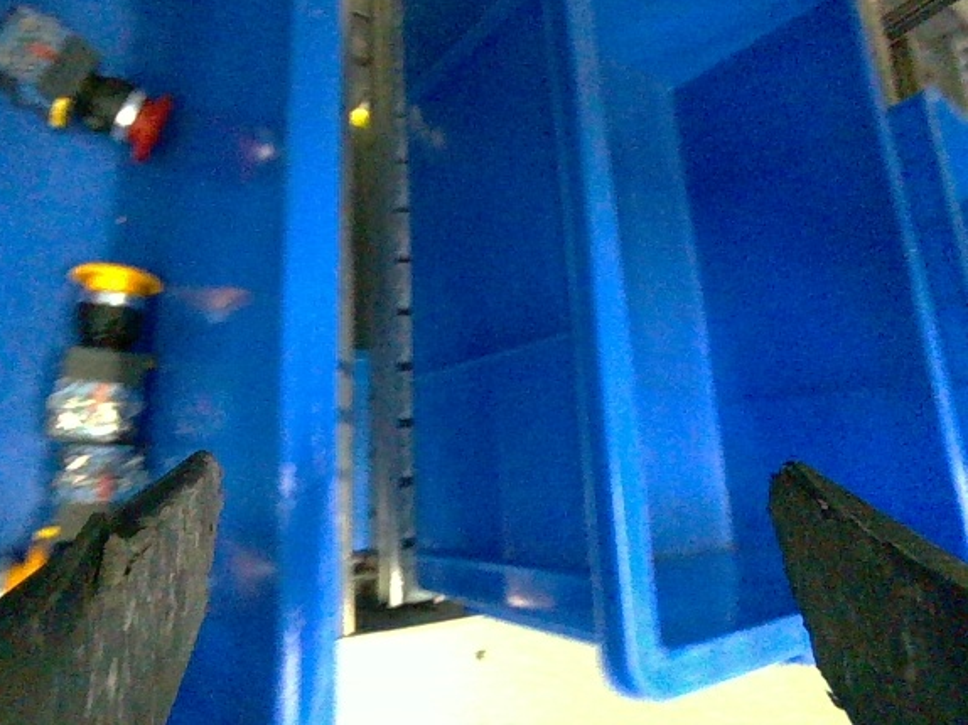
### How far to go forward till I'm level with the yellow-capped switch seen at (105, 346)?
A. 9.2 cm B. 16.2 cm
B

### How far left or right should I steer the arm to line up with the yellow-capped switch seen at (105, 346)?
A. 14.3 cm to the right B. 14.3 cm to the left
B

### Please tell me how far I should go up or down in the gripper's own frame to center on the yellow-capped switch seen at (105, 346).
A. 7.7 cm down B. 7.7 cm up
A

